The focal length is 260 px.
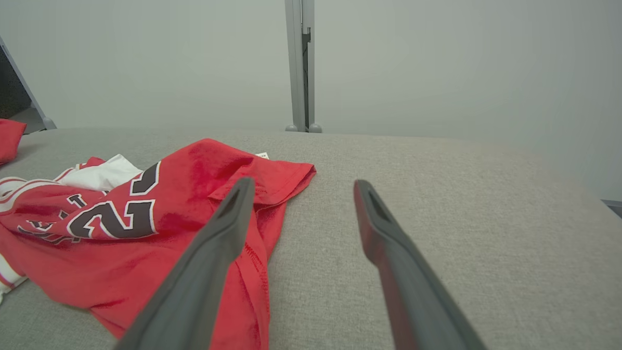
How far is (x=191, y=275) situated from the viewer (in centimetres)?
6.4

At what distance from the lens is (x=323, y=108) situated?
0.734m

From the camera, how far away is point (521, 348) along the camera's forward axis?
17.5cm

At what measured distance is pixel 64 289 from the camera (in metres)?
0.195

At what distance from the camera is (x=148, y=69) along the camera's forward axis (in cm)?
73.4

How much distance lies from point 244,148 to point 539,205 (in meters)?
0.394

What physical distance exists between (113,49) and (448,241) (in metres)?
0.962

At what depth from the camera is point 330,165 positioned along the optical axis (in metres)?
0.356

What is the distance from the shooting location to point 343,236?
0.826ft

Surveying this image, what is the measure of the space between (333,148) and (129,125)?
0.827 m

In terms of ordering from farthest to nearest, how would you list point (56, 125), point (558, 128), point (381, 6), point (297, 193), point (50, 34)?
point (56, 125) → point (50, 34) → point (558, 128) → point (381, 6) → point (297, 193)

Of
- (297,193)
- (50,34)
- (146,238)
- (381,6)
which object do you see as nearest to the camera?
(146,238)

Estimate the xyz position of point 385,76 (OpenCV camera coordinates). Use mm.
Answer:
(191, -256, 654)

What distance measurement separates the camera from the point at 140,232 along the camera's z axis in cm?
23.1

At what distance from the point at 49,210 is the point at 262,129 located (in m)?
0.572

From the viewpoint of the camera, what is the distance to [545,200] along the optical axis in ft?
0.977

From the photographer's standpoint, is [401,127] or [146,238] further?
[401,127]

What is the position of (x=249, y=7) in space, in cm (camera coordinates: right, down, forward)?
(-14.8, -40.7, 60.0)

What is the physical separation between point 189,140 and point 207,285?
1.397ft

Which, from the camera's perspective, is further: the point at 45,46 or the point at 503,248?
the point at 45,46

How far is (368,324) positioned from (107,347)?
0.647 ft

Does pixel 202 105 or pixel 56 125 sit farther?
pixel 56 125

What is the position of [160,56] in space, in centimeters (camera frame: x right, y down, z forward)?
(-43.0, -34.0, 70.5)
